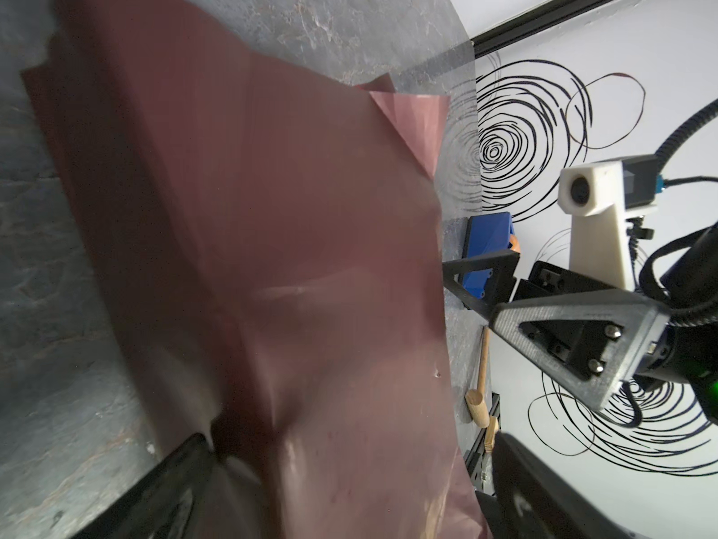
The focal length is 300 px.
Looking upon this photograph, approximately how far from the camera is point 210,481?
0.298 ft

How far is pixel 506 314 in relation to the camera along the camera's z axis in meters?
0.178

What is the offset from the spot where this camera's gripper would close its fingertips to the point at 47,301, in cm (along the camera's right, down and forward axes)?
(-10.6, -4.1, 0.7)

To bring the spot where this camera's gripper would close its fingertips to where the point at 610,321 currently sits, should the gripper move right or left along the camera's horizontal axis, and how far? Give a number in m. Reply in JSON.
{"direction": "right", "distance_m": 0.142}

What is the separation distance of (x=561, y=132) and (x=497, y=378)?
508mm

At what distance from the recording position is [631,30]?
55.2 centimetres

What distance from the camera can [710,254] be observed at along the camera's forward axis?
0.209 metres

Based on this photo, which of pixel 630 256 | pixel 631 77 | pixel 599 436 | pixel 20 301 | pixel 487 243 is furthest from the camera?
pixel 599 436

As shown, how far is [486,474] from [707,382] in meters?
0.416

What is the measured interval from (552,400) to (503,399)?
0.097m

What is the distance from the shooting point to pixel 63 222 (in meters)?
0.106

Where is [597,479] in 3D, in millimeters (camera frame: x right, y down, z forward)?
(476, 393, 606)

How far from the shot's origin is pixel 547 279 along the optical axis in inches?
10.06

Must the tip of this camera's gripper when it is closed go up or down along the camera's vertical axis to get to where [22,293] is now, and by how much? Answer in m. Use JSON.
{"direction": "up", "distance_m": 0.044}

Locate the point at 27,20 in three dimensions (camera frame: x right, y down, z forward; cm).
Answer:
(-11.2, -7.8, 10.0)

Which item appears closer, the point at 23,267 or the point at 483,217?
the point at 23,267

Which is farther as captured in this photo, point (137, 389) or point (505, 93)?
point (505, 93)

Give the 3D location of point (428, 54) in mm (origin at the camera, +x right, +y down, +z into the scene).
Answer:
(94, -273, 415)

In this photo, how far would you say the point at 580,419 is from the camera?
616mm

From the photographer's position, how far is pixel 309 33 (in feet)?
0.713

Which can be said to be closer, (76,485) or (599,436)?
(76,485)

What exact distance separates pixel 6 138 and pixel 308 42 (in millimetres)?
181

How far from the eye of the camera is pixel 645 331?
0.544 feet

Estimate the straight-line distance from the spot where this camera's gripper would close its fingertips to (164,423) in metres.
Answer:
0.083

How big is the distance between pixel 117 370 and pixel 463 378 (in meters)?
0.486

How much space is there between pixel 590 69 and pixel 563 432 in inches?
26.63

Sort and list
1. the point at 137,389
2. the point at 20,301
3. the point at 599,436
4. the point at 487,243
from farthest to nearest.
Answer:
the point at 599,436
the point at 487,243
the point at 137,389
the point at 20,301
